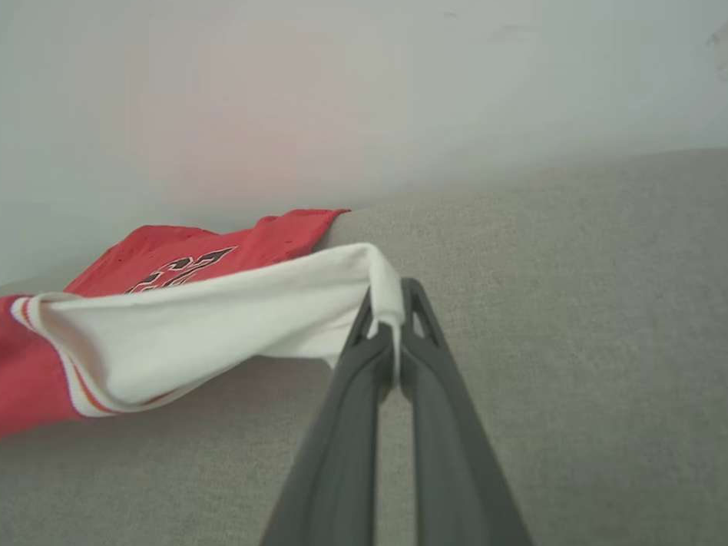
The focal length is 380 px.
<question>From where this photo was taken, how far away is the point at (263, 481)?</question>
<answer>0.215 metres</answer>
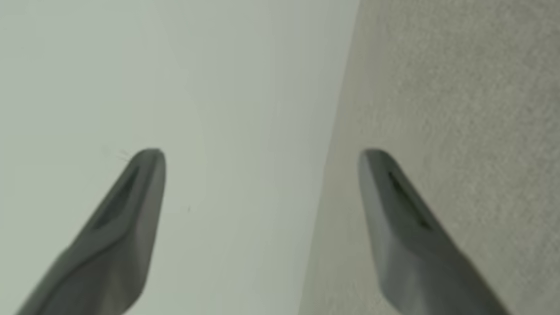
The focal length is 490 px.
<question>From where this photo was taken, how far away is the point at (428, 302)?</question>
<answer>0.076 metres</answer>
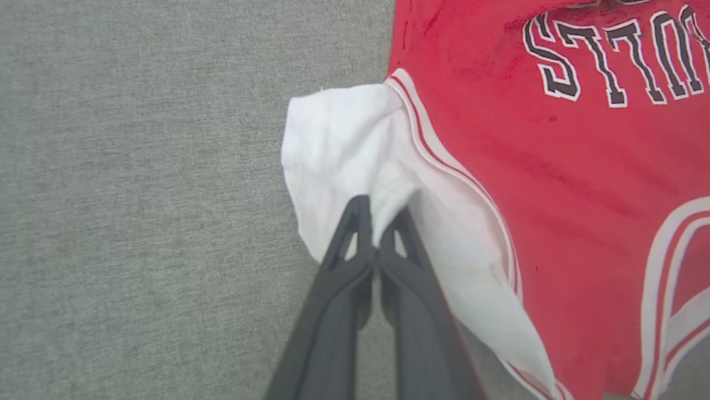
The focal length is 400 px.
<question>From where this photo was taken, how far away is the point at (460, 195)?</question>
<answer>0.182 metres</answer>
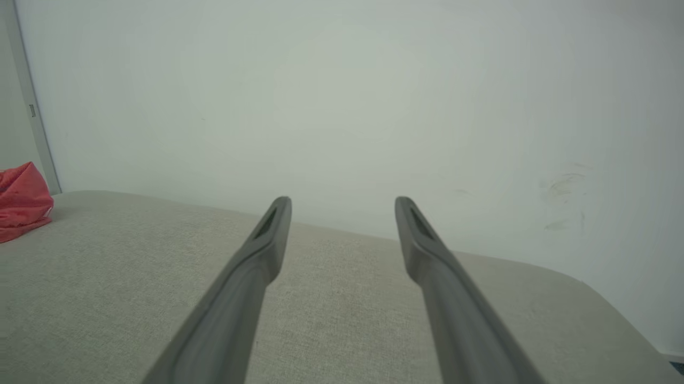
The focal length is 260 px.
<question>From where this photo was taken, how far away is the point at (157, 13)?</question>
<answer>0.594 metres</answer>
